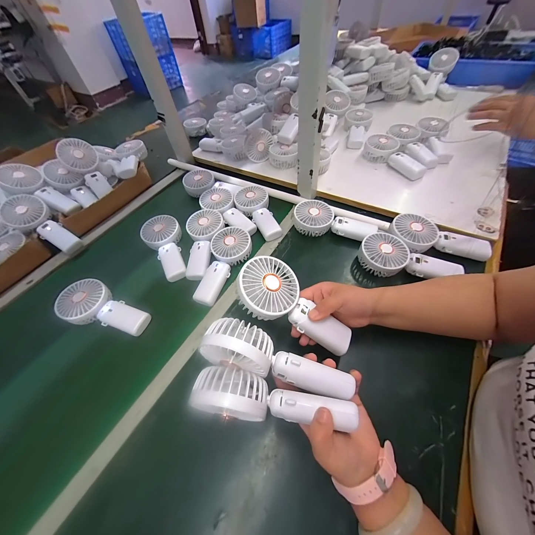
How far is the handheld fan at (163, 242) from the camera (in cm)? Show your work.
Endpoints: (147, 220), (183, 277)
True size ≈ 16.0 cm
Apparent size = √((183 − 147)² + (277 − 220)²) = 67 px
Focal length ≈ 230 px
Depth = focal length × true size ÷ apparent size = 230 × 16.0 ÷ 67 = 54.9 cm
